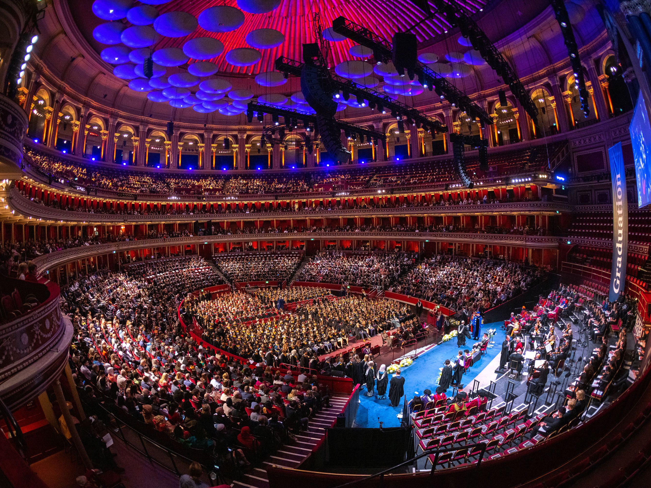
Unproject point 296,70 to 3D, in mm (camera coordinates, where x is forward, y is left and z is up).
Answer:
(16776, 1350, 7992)

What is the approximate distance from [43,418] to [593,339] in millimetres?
16381

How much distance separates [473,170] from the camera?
33733mm

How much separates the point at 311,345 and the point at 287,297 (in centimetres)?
984

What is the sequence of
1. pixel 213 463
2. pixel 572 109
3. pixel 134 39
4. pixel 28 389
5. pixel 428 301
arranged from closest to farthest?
pixel 28 389
pixel 213 463
pixel 134 39
pixel 428 301
pixel 572 109

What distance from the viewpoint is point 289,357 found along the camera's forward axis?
14.7m

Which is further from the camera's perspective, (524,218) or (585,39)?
(524,218)

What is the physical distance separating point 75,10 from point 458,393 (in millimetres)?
28546

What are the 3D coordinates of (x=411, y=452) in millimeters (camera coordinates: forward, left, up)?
(8026, -1860, -4544)

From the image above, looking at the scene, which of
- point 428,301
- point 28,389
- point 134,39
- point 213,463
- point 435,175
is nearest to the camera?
point 28,389

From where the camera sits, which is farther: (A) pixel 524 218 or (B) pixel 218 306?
(A) pixel 524 218

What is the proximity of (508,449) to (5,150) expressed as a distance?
11204 millimetres

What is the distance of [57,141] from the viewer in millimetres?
30735

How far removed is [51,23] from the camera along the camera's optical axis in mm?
21183

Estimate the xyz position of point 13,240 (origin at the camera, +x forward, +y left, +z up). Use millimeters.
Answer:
(18192, 16067, 182)

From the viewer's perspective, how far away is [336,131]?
15580mm

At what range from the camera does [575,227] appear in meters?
26.3

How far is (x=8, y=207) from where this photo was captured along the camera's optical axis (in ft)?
41.3

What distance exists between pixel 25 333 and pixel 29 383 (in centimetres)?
75

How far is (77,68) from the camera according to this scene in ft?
89.5

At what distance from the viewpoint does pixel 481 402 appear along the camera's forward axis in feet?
32.0

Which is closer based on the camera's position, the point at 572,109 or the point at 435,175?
the point at 572,109

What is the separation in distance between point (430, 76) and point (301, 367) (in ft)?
46.9
